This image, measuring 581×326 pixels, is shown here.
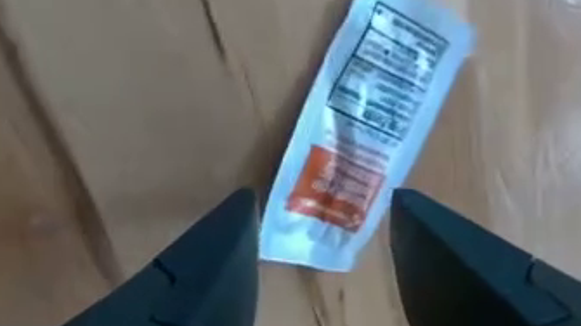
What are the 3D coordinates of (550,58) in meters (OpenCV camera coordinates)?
(0.065, -0.027, 0.141)

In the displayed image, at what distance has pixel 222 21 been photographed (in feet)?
0.343

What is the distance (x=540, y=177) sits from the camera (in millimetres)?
154

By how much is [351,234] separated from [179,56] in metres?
0.057

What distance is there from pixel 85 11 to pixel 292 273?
0.072 meters

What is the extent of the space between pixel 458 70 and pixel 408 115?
1.7 centimetres

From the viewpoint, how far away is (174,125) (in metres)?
0.108

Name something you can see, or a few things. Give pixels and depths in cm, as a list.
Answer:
- packet (365, 122): 12.2 cm

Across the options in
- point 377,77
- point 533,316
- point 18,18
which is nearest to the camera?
point 533,316

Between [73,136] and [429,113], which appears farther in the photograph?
[429,113]

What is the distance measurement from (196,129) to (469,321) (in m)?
0.060

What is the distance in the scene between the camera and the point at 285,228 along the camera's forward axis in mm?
123

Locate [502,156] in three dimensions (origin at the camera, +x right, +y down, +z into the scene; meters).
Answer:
(0.054, -0.002, 0.146)

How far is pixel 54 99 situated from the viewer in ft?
0.319

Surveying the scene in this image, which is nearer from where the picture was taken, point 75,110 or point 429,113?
point 75,110

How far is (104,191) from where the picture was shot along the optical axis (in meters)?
0.107

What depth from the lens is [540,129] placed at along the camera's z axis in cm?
14.8

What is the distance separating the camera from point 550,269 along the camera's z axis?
0.244 feet
